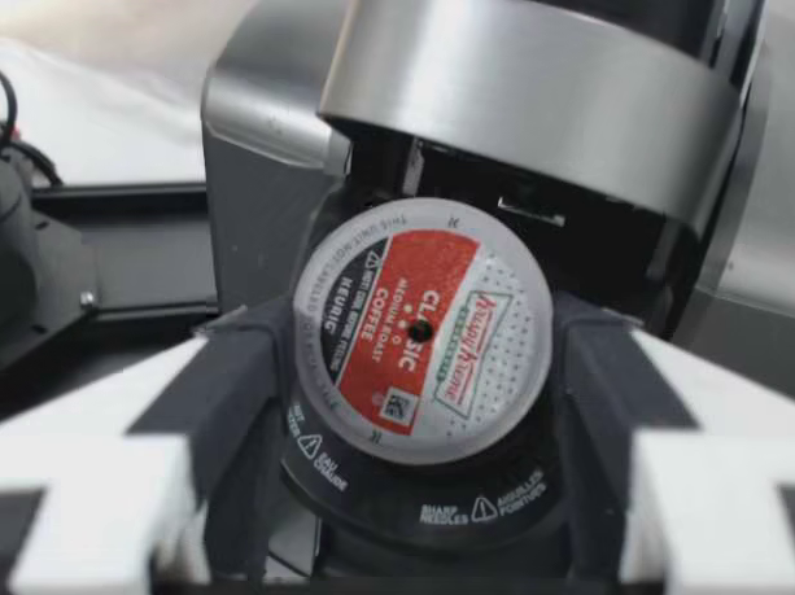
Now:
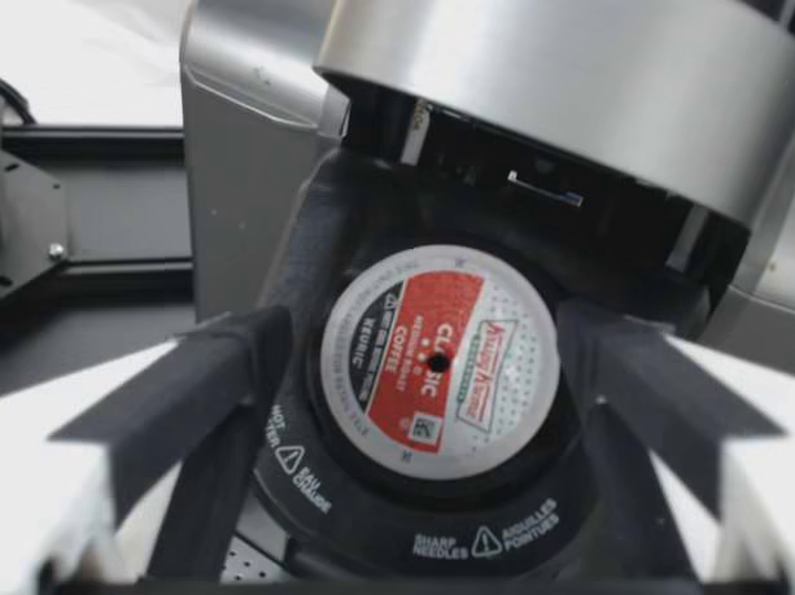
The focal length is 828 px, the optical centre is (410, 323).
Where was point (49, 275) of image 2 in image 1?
[82, 322]
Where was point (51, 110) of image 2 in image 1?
[78, 172]
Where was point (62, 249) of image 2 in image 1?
[93, 298]
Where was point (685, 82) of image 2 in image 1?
[618, 108]
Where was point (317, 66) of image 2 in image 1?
[319, 113]
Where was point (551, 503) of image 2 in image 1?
[538, 474]
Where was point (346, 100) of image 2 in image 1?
[348, 141]
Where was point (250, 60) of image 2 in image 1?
[264, 113]
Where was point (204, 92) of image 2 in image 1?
[223, 143]
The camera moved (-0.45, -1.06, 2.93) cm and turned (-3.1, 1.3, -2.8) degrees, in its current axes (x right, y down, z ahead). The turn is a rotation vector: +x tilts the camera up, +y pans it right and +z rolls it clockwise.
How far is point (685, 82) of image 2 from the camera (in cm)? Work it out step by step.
Match in image 1: (618, 108)
Lens distortion: small
Corrected for the turn = (618, 108) rotated by (3.1, -1.3, 2.8) degrees = (613, 71)
Disparity in x = 613 - 685 = -72 px
Pixels from centre = 613 - 410 = 203 px
Depth = (focal length * move right - pixels from centre * move ahead) / disparity = (828 * (-0.45) - 203 * 2.93) / (-72) = (-372.6 - 594.79) / (-72) = -967.39 / (-72) = 13.4 cm
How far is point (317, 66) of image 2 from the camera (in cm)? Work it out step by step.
Match in image 1: (319, 113)
Lens distortion: small
Corrected for the turn = (319, 113) rotated by (3.1, -1.3, 2.8) degrees = (310, 59)
Disparity in x = 310 - 317 = -7 px, too small to triangulate
Depth: about 16.0 cm
